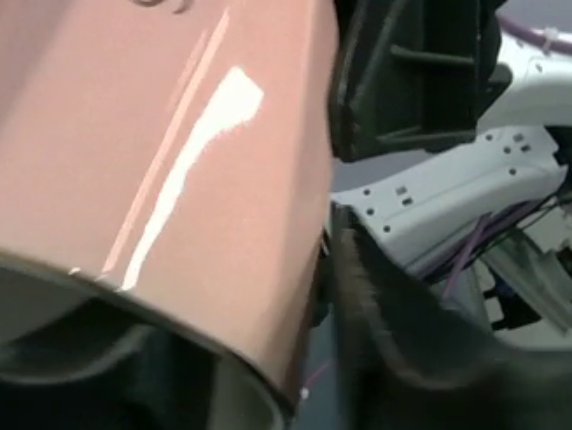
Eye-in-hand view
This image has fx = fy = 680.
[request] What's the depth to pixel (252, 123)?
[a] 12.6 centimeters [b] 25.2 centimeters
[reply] [a]
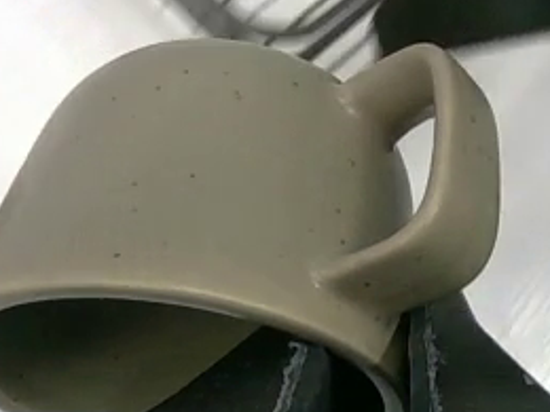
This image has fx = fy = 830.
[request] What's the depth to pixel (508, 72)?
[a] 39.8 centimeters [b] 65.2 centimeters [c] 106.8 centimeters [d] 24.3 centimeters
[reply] [a]
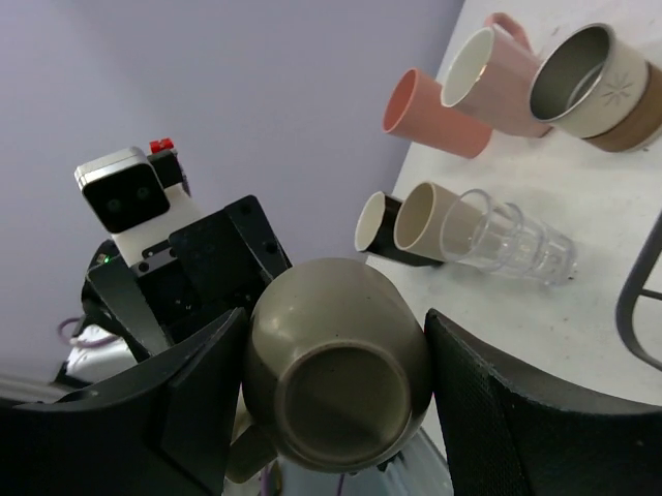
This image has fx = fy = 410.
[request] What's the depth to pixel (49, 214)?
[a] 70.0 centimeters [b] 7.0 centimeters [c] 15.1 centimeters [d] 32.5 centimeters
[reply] [a]
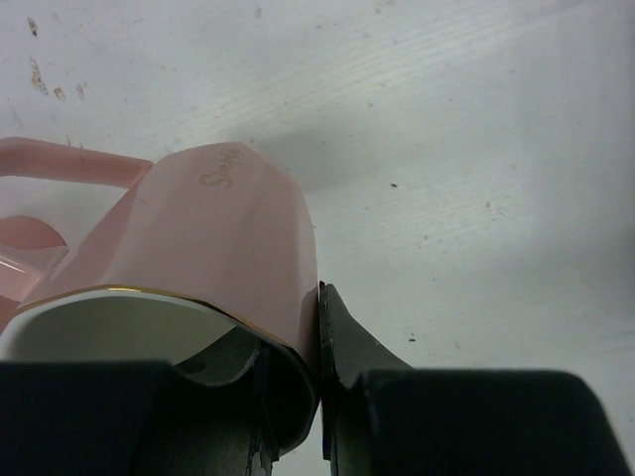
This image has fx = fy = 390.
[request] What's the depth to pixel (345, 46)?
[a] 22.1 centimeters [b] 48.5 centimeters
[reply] [a]
